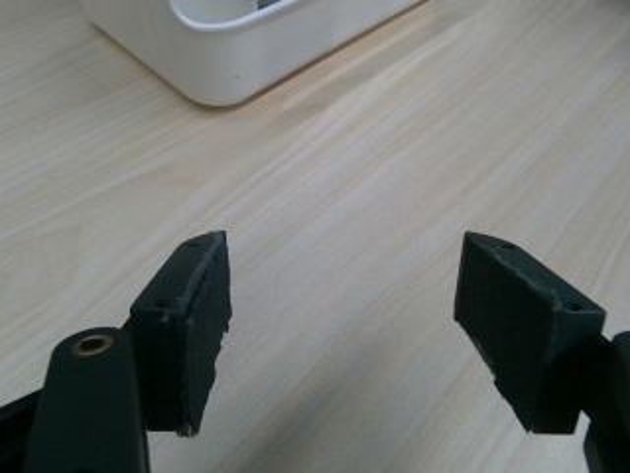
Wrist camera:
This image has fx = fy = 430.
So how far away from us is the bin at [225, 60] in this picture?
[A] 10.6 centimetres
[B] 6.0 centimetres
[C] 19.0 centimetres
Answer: [C]
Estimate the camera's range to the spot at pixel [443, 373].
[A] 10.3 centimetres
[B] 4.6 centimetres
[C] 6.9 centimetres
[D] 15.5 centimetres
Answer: [D]
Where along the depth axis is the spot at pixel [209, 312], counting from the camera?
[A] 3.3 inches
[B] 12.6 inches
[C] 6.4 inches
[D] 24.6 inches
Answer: [A]
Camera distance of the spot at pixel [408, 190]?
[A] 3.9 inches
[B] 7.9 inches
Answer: [B]
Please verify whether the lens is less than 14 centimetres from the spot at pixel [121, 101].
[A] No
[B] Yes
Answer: [A]
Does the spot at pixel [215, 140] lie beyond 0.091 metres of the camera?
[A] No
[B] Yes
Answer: [B]
